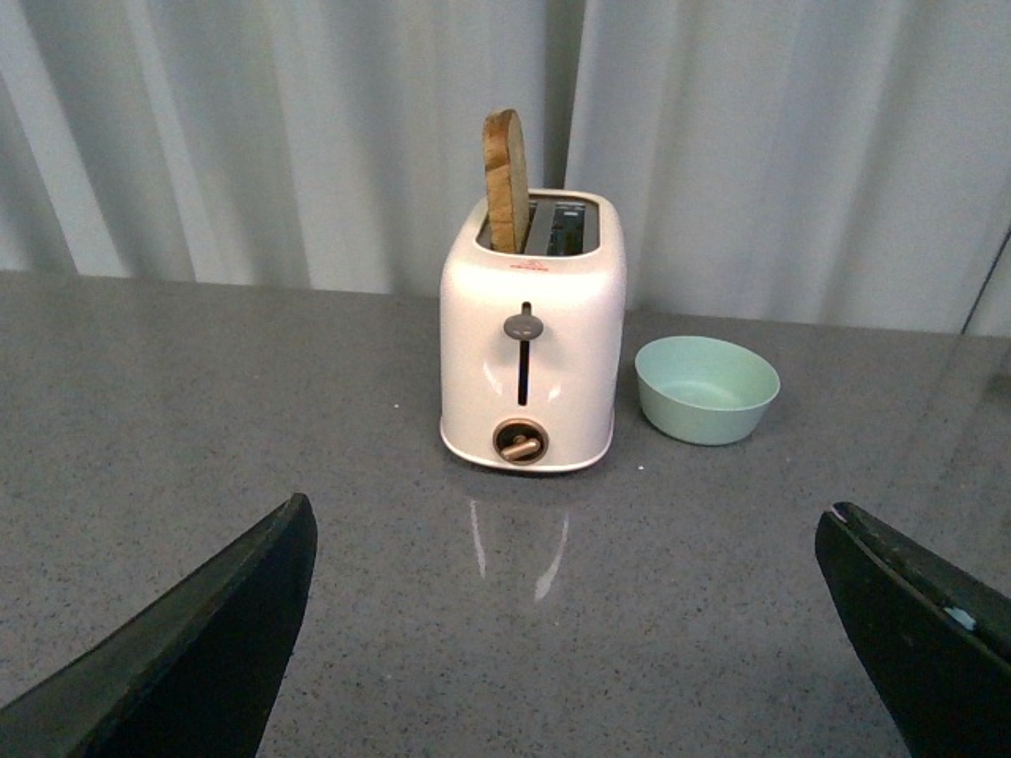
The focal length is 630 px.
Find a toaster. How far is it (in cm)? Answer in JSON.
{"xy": [531, 319], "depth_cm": 38.4}
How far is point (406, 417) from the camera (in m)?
0.543
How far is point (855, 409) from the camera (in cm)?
57.8
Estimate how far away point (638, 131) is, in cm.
63.4
